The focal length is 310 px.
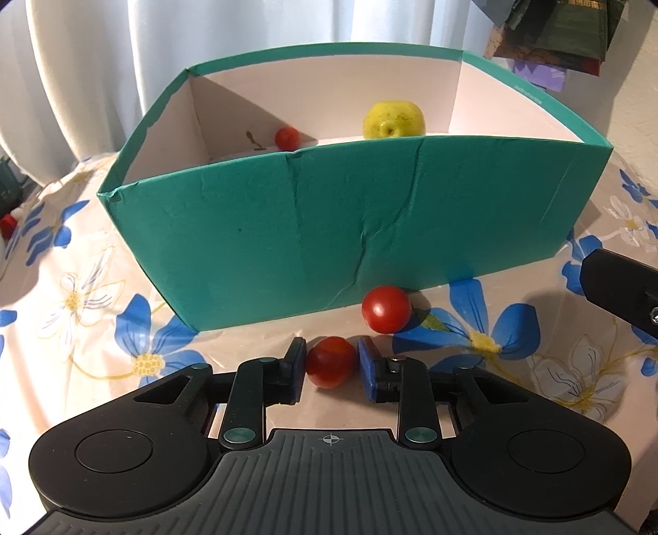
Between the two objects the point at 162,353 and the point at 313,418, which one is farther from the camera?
the point at 162,353

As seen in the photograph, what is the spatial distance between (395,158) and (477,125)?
0.239m

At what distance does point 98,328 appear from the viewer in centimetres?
17.5

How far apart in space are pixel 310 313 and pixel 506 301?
13.1cm

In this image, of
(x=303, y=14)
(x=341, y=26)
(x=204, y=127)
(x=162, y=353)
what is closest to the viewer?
(x=162, y=353)

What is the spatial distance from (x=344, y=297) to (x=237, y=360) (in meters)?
0.072

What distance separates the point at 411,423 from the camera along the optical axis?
6.6cm

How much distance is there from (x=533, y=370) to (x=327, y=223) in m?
0.152

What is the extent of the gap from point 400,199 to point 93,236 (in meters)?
0.284

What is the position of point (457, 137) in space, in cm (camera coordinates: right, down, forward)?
(5.0, -5.2, 10.3)

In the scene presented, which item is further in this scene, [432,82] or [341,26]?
[341,26]

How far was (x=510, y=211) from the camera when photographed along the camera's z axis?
0.482ft

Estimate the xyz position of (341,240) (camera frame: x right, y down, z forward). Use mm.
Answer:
(6, -14, 137)

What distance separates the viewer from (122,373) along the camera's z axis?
0.156 metres

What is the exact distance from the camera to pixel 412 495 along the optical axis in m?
0.044

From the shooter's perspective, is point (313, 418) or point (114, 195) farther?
point (313, 418)

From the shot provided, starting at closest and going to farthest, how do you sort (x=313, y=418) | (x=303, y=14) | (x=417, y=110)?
1. (x=313, y=418)
2. (x=417, y=110)
3. (x=303, y=14)

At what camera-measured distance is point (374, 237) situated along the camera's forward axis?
0.140m

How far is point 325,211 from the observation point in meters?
0.121

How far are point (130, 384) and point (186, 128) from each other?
0.650 feet

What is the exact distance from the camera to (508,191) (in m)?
0.133

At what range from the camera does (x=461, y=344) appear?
6.57 inches

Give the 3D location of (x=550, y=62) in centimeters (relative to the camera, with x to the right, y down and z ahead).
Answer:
(31.8, -29.9, 27.5)
